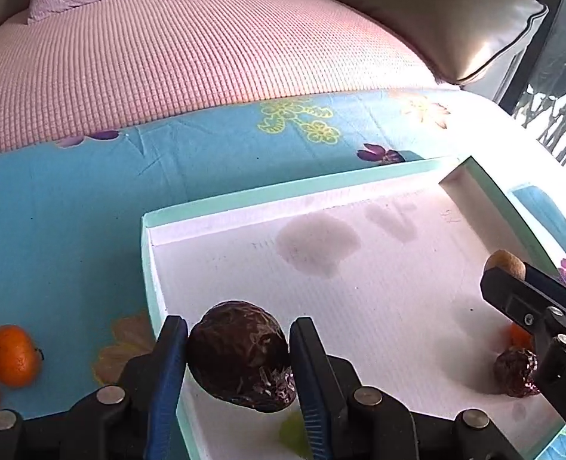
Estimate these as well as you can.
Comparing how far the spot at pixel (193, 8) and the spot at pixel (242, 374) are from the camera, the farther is the spot at pixel (193, 8).
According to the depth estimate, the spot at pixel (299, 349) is 98 mm from the camera.
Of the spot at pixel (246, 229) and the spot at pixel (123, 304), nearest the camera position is the spot at pixel (123, 304).
